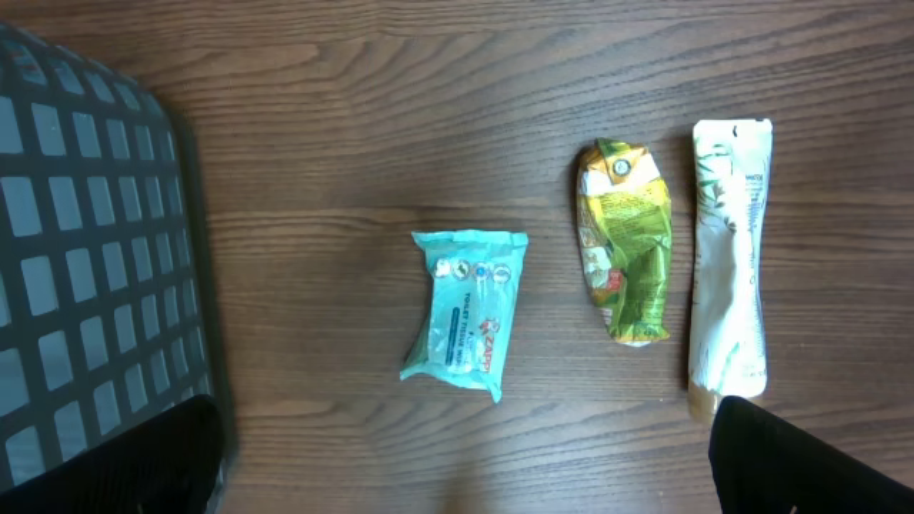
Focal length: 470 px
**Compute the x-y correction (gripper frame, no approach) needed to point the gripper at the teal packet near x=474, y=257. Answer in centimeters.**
right by 1.2 cm, down by 7.7 cm

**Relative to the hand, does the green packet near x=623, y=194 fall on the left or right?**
right

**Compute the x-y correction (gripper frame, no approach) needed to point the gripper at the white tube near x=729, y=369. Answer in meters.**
right by 0.182 m, down by 0.131 m

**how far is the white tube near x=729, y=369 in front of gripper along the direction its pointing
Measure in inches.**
6.9 in

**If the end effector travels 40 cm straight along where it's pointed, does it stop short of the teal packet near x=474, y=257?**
no

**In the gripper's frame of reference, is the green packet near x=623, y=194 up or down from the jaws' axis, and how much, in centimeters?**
down by 2.1 cm

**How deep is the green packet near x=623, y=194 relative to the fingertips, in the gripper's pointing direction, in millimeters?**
210 mm

